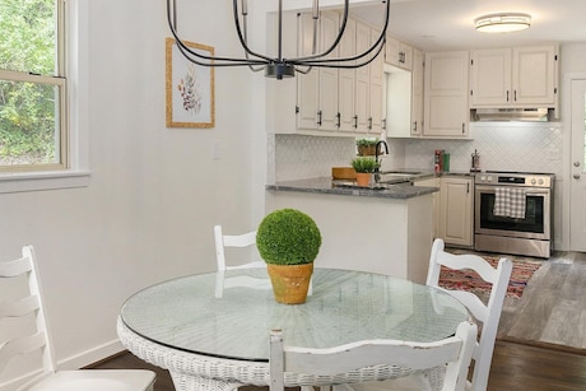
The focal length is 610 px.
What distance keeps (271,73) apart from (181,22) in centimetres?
188

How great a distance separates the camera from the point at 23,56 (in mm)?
2944

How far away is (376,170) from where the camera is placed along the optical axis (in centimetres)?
534

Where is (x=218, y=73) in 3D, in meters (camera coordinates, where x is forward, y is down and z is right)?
(4.12, -0.82, -0.50)

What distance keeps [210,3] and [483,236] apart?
14.4ft

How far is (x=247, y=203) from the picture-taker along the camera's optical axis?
452 cm

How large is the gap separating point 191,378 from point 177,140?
2386 mm

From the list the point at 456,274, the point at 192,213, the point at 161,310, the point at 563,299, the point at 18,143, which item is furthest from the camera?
the point at 456,274

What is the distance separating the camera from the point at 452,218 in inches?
284

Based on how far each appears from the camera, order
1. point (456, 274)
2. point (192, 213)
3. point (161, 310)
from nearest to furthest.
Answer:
point (161, 310), point (192, 213), point (456, 274)

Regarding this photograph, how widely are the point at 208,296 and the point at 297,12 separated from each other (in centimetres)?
293

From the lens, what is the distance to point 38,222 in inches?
117

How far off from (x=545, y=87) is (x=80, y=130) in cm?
539

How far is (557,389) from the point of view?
10.1 ft

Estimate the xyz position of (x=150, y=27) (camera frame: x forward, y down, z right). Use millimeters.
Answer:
(3578, -980, -829)

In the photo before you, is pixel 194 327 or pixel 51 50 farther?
pixel 51 50

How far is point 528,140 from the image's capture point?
23.8ft

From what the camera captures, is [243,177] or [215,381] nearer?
[215,381]

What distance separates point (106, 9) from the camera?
129 inches

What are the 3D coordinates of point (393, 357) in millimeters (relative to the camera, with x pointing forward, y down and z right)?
(1213, 323, 199)

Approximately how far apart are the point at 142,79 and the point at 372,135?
3.14 meters

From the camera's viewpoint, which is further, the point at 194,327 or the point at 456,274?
the point at 456,274

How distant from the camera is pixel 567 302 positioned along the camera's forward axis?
15.7ft
